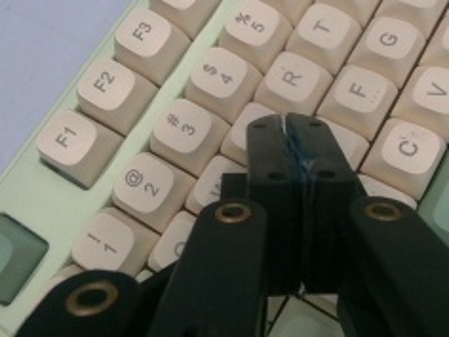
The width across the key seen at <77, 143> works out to 2.0 cm.
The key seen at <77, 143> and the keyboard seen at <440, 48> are 10.5 cm apart.
